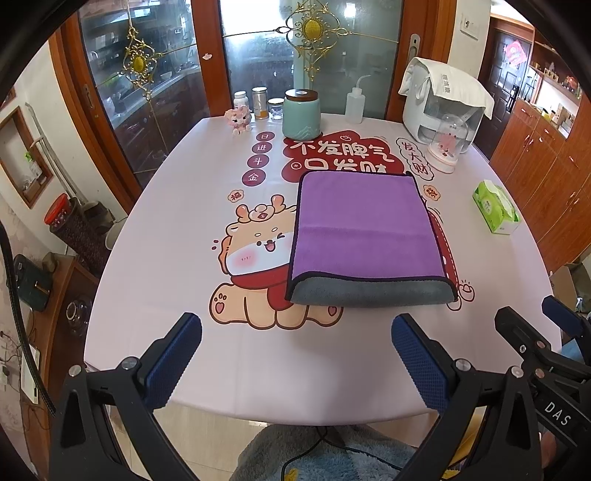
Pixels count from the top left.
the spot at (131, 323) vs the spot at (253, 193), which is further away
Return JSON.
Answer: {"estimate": "spot at (253, 193)"}
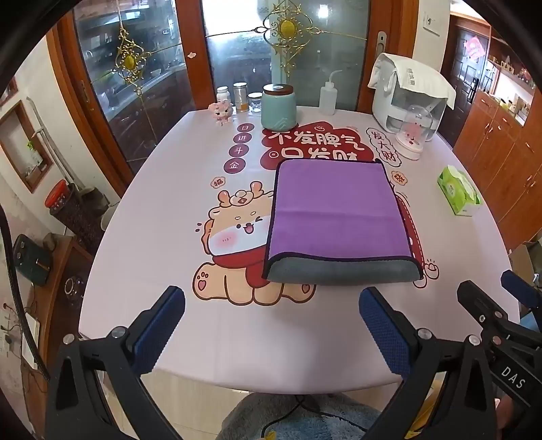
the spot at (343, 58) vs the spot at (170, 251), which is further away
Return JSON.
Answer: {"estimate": "spot at (343, 58)"}
